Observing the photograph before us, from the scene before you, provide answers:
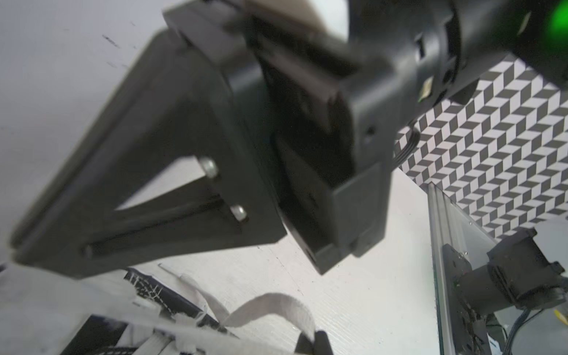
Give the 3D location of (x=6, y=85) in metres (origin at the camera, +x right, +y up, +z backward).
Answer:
(-0.225, 0.069, -0.219)

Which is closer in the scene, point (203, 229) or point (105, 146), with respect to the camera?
point (105, 146)

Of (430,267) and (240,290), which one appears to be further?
(430,267)

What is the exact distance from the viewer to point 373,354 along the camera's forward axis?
0.241 m

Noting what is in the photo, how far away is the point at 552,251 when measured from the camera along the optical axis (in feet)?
0.861

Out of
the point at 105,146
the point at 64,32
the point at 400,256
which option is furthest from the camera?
the point at 400,256

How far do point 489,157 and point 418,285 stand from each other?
36.7 centimetres

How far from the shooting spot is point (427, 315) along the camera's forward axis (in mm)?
317

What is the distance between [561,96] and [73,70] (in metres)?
0.731

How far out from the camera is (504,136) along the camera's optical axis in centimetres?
49.5

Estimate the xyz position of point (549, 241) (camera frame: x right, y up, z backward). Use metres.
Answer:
(0.313, -0.070, -0.268)

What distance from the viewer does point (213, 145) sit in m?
0.066

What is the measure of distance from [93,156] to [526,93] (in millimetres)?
645

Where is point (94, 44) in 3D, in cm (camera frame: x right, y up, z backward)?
(-21.0, 13.7, -29.6)

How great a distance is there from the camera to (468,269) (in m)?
0.425

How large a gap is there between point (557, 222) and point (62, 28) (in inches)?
23.27

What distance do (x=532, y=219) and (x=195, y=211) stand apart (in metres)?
0.791

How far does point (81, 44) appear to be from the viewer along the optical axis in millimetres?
286

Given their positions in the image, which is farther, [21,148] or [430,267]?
[430,267]

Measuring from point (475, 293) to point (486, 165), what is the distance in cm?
32.4

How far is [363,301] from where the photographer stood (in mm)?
277

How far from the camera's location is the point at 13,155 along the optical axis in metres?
0.189

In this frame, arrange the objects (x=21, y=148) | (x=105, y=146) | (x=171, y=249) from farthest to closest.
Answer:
(x=21, y=148) > (x=171, y=249) > (x=105, y=146)
